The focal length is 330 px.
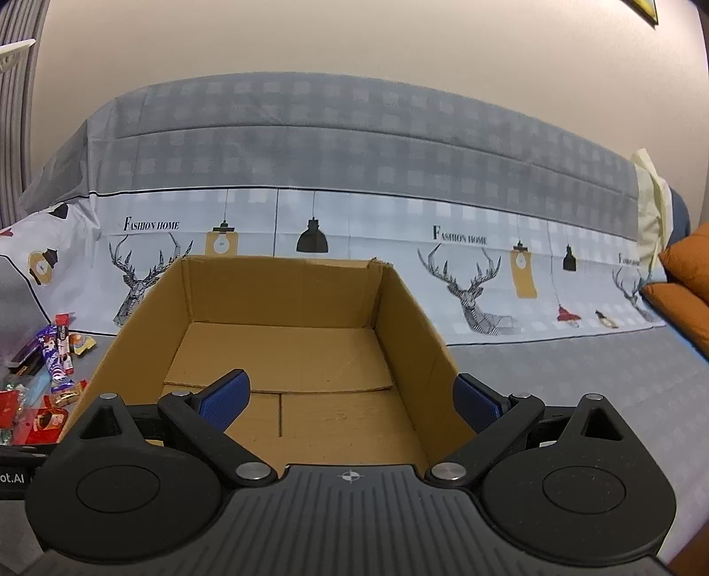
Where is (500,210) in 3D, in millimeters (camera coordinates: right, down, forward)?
(324, -191, 655)

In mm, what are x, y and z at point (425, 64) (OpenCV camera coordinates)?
(177, -572, 646)

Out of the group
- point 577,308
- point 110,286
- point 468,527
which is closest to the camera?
point 468,527

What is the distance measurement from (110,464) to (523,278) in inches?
29.10

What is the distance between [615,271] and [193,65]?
49.17 inches

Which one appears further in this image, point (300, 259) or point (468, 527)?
point (300, 259)

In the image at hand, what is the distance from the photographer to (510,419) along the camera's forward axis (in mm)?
76

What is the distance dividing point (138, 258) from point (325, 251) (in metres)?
0.361

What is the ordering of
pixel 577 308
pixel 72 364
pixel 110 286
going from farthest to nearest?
pixel 577 308
pixel 110 286
pixel 72 364

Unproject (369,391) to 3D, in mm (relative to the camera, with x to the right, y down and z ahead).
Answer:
(19, 108, 368)

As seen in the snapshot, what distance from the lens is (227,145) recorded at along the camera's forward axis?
55.0 cm

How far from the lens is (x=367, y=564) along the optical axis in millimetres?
35

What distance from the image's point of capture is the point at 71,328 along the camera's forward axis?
0.405 m

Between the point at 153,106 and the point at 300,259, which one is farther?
the point at 153,106

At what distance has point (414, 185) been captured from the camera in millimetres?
617

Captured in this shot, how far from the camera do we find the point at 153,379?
0.865 feet

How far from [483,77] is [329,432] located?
2.843ft

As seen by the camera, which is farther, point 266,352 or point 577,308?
point 577,308

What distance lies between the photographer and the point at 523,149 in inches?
24.79

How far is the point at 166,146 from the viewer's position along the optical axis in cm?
52.9

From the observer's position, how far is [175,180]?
1.794ft

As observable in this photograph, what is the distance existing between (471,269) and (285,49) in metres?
0.662

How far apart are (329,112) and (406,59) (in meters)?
0.291
